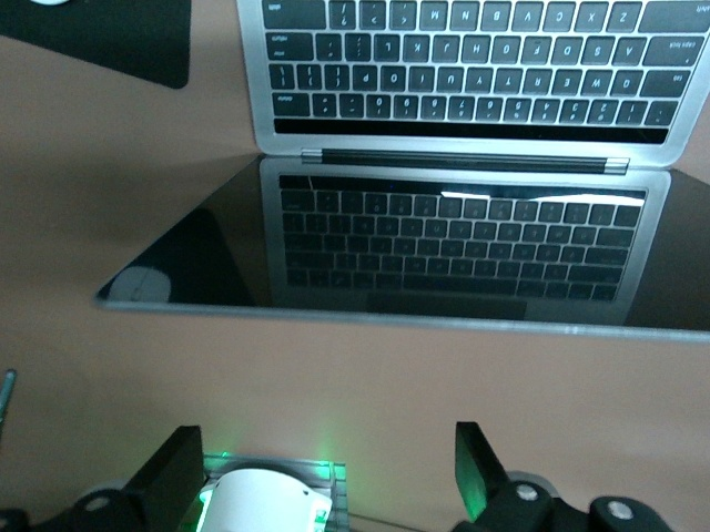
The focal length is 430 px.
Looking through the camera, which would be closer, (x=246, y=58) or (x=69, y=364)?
(x=246, y=58)

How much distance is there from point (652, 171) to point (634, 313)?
200mm

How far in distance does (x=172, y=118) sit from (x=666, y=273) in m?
0.325

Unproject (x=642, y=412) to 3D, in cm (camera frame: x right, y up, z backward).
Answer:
(30.3, -15.2, -45.4)

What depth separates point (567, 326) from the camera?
0.151m

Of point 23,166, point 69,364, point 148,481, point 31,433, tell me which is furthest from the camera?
point 31,433

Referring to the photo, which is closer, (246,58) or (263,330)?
(246,58)

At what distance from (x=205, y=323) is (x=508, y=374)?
0.314 m

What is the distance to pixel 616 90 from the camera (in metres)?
0.277

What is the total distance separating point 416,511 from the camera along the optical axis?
0.612 m

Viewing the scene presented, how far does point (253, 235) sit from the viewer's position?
0.723ft

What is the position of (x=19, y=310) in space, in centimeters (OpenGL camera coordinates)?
(-35.7, -4.2, -44.9)

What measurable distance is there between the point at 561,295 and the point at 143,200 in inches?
13.08

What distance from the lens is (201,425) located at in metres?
0.535

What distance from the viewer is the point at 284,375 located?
471 millimetres

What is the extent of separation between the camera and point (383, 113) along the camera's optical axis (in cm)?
29.8

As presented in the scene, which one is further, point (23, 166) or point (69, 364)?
point (69, 364)

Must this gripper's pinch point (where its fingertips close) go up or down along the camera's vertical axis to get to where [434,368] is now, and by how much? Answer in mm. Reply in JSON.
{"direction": "down", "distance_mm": 39}

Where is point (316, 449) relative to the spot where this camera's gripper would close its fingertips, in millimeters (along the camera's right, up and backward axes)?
(-43, -165, -381)

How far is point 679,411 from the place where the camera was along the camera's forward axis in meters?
0.448

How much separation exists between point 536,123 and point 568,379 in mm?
273

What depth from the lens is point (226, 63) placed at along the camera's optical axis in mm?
296

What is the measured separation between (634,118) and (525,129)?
7.0cm

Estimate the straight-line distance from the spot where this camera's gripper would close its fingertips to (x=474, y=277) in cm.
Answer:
8.9

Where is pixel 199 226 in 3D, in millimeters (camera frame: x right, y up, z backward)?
(-85, 23, -228)

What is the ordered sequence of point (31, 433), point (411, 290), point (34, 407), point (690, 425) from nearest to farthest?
1. point (411, 290)
2. point (690, 425)
3. point (34, 407)
4. point (31, 433)

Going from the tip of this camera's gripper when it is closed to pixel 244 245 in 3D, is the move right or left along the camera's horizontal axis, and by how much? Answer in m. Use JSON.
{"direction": "left", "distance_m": 0.045}
